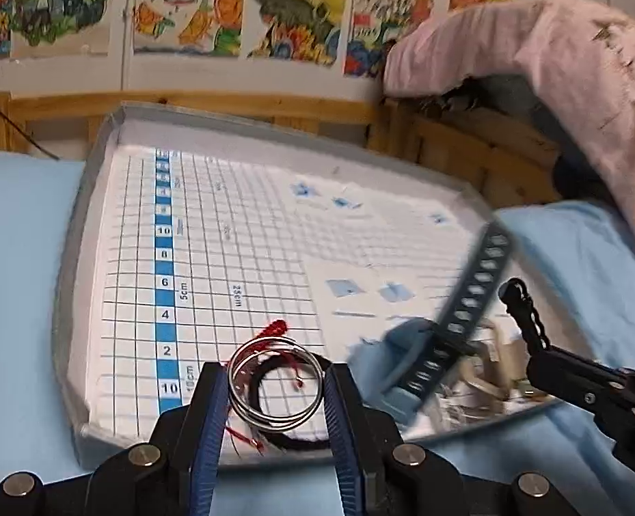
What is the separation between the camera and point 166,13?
0.821 m

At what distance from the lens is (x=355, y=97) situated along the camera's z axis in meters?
1.095

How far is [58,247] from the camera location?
18.8 centimetres

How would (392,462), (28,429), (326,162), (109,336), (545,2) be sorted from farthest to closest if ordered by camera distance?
(545,2)
(326,162)
(109,336)
(28,429)
(392,462)

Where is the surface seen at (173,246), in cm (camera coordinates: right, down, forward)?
(-8.0, -0.7, 22.6)

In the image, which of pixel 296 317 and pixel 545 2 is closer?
pixel 296 317

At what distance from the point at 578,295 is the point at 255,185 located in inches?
12.47

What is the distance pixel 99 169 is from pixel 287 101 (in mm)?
847

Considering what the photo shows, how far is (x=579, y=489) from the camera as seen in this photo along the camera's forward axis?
0.195m

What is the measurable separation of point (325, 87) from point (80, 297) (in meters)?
1.010

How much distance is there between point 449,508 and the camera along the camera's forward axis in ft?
0.213

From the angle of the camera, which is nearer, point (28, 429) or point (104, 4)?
point (28, 429)

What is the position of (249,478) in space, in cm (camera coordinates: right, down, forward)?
(-2.7, 9.3, 15.8)

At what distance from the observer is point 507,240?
16.1 centimetres

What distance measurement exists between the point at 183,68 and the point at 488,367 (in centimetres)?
95.3

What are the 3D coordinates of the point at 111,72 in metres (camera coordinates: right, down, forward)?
(-0.476, -0.446, 0.844)

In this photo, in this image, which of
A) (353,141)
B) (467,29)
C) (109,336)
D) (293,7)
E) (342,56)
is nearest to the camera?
(109,336)

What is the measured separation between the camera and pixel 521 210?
0.481 metres

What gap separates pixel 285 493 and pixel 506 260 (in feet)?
0.437

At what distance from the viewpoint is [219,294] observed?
0.215m

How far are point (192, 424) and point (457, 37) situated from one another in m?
0.902

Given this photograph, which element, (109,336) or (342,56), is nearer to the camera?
(109,336)

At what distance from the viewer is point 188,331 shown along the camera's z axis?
192 mm
